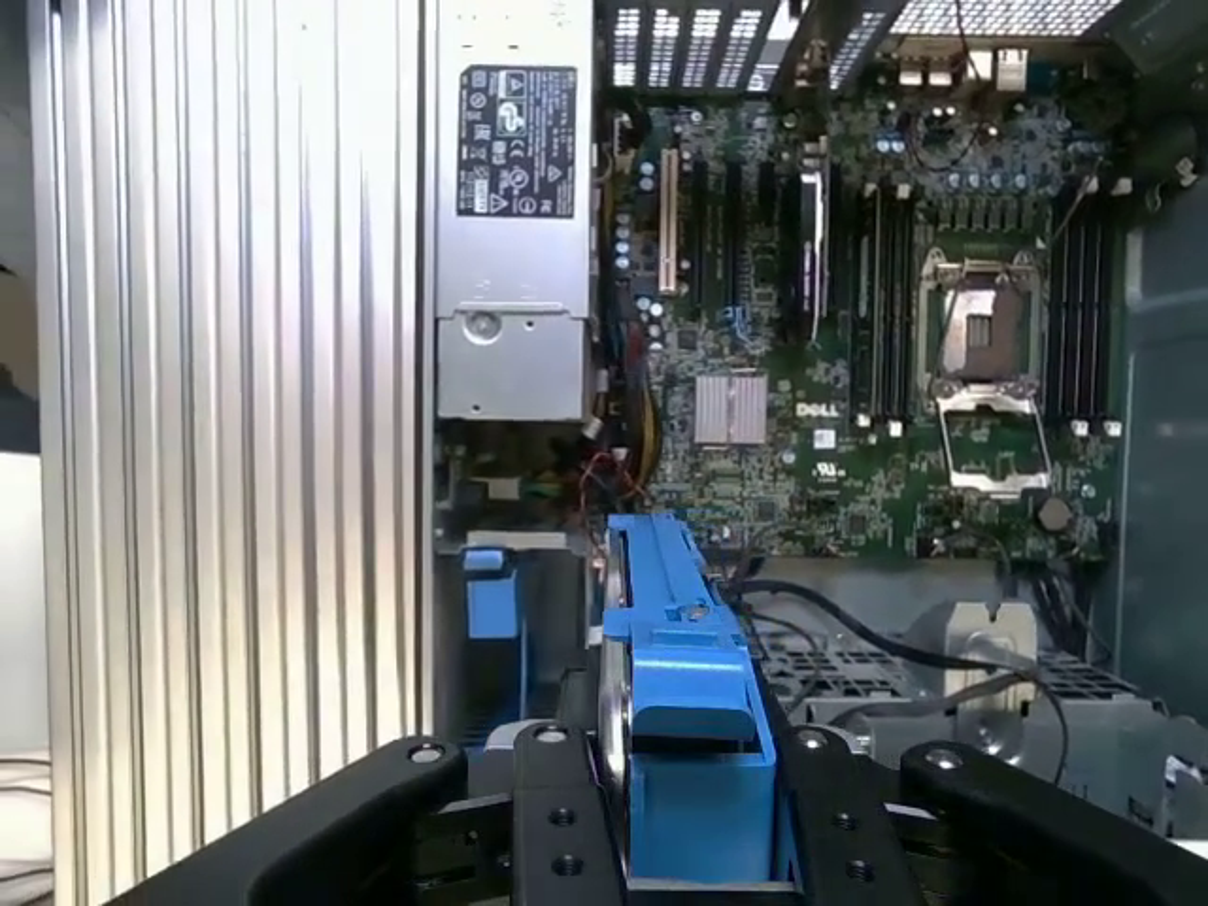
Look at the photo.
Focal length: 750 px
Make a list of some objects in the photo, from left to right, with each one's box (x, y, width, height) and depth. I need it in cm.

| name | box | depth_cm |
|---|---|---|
| green motherboard | [610, 100, 513, 459] | 47.2 |
| black cable | [732, 579, 338, 204] | 42.1 |
| black cable | [827, 674, 198, 55] | 37.9 |
| black cable | [942, 523, 77, 75] | 49.3 |

